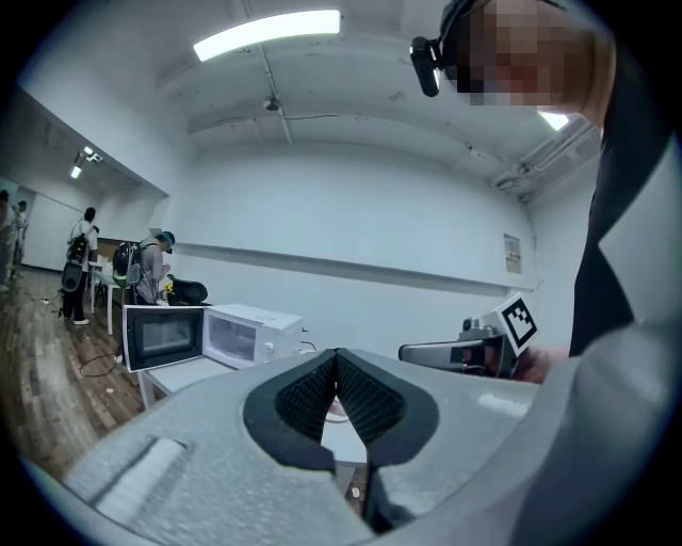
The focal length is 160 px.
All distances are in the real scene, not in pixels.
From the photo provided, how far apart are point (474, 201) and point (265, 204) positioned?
109.05 inches

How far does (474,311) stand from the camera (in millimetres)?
1670

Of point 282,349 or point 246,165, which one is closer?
point 282,349

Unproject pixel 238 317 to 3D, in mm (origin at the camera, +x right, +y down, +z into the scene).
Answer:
(-431, 209, 607)

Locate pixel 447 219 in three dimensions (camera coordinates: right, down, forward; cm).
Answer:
(132.2, -60.4, 171.7)

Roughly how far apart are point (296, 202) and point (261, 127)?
127.8cm

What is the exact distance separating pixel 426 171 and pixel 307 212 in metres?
1.667

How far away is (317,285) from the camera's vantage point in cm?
173.4

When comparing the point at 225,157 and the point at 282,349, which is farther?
the point at 225,157

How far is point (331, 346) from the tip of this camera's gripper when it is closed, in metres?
1.729

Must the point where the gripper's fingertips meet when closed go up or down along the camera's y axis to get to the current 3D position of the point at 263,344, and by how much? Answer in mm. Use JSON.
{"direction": "down", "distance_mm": 241}

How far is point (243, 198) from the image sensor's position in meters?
1.756

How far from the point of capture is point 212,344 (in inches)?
25.25

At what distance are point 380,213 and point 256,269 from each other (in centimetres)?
156.5

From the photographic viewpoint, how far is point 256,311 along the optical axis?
0.774m

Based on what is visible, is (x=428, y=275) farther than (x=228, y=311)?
Yes

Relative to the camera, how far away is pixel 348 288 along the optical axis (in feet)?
5.664

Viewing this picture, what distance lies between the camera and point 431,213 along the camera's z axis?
172.1 cm

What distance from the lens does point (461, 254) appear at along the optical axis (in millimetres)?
1662

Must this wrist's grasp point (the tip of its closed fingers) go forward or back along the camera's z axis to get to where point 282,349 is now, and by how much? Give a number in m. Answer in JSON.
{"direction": "forward", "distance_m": 0.480}

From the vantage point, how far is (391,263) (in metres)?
1.641

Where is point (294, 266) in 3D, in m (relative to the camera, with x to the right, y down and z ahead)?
(-0.499, -0.026, 1.764)

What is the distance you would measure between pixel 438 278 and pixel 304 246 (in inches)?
62.34

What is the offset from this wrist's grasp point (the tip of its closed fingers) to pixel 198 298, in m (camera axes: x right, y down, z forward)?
(-0.979, 0.153, 0.788)

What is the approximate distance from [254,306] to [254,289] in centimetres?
19.8
